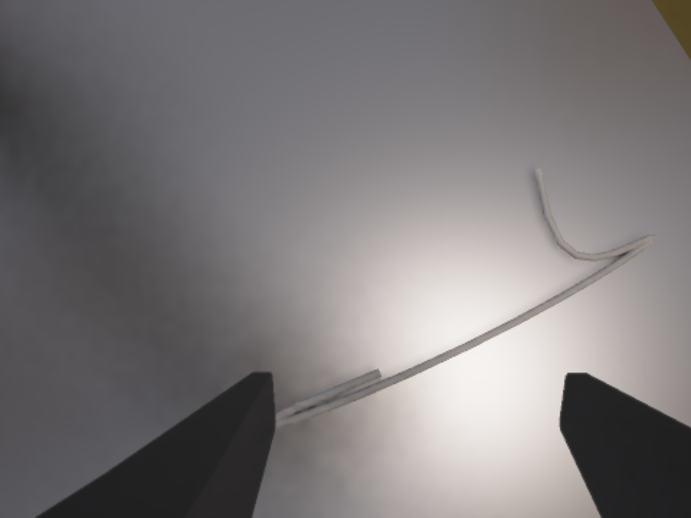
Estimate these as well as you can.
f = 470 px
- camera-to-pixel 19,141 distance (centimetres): 17.5
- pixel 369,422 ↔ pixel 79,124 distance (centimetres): 15.1
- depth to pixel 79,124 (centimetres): 17.8
